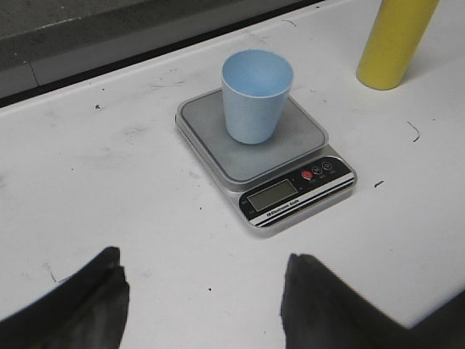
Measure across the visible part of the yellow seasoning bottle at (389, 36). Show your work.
Real size ≈ 6.2 cm
Endpoints: (372, 28), (415, 49)
Size in the image = √((415 - 372)² + (49 - 28)²) = 48 px
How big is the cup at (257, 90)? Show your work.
Real size ≈ 10.1 cm
Endpoints: (257, 49), (257, 143)
Size in the image = 143 - 49 = 94 px
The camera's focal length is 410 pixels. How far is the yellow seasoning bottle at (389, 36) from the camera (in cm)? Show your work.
Distance = focal length · real size / size in the image = 410 · 6.2 / 48 = 53.0 cm
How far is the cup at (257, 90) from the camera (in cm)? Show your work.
Distance = focal length · real size / size in the image = 410 · 10.1 / 94 = 44.1 cm
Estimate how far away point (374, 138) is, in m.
0.540
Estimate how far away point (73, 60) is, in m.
0.573
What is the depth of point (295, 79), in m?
0.610
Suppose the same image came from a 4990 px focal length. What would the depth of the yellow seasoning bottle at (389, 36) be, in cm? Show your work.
Distance = focal length · real size / size in the image = 4990 · 6.2 / 48 = 644.5 cm
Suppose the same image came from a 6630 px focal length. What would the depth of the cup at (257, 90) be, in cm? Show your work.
Distance = focal length · real size / size in the image = 6630 · 10.1 / 94 = 712.4 cm
